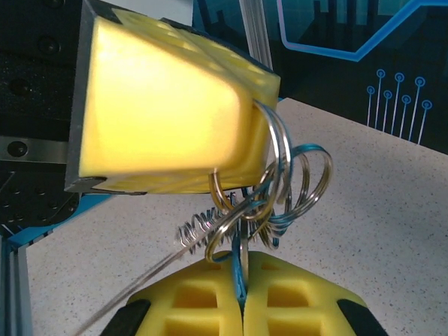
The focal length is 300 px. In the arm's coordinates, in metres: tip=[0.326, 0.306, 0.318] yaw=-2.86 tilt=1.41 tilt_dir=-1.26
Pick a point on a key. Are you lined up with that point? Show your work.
Key: pixel (241, 254)
Where the gripper would land if it went straight down: (242, 267)
Offset right in the image: about 0.005 m
Offset up in the image: about -0.012 m (measured parallel to the ground, though from here the point appears above the landing spot)
Image right, in the arm's axes = (cos(yaw), sin(yaw)) = (cos(-2.86), sin(-2.86)) = (-0.961, -0.278)
Image up, in the arm's axes = (-sin(yaw), cos(yaw)) = (0.278, -0.961)
Move = offset right * image right + offset up * image up = 0.005 * (-0.961, -0.278) + (-0.012) * (0.278, -0.961) = (-0.008, 0.010) m
Goal = tip + move = (0.326, 0.306) + (-0.008, 0.010) = (0.318, 0.316) m
Distance to move = sqrt((-0.008)^2 + 0.010^2) = 0.013 m
Lined up (within 0.02 m)? 0.013 < 0.02, so yes
